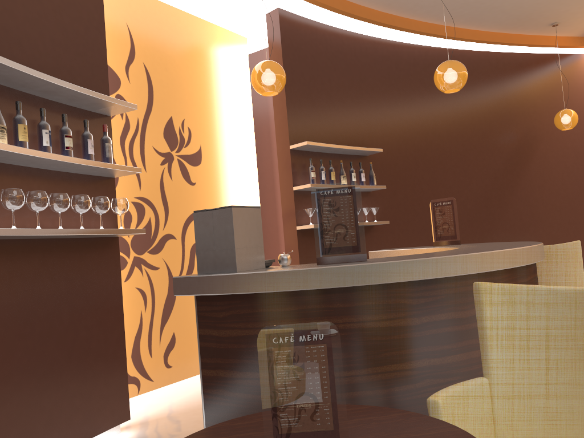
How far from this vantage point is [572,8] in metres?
6.62

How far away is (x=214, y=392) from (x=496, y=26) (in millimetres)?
6541

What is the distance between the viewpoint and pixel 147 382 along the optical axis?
4579 millimetres

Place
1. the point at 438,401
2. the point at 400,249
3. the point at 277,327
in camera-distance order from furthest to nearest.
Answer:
1. the point at 400,249
2. the point at 438,401
3. the point at 277,327

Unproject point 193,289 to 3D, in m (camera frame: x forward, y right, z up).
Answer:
(2.55, -0.50, -0.36)

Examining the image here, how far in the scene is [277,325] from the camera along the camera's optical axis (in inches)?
50.0

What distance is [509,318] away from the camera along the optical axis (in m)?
1.85

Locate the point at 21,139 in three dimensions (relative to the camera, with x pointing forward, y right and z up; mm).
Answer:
(2749, -1468, 432)

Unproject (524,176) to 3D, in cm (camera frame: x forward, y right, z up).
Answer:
(742, 342, 62)

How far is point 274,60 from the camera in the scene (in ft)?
18.2

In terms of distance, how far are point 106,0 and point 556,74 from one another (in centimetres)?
650

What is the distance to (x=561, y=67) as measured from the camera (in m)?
7.73

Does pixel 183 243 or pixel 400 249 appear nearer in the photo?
pixel 400 249

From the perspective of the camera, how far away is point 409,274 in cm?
236

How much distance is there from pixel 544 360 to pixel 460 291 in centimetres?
72

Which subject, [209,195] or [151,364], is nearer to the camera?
[151,364]

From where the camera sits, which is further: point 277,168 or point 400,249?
point 277,168

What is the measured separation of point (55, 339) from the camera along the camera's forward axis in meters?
3.02

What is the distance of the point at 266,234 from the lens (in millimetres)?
6593

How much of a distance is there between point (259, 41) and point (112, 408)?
483 cm

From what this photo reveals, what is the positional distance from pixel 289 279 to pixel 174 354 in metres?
2.91

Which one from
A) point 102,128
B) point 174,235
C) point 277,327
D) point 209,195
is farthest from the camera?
point 209,195

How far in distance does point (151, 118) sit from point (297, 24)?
2.04 m
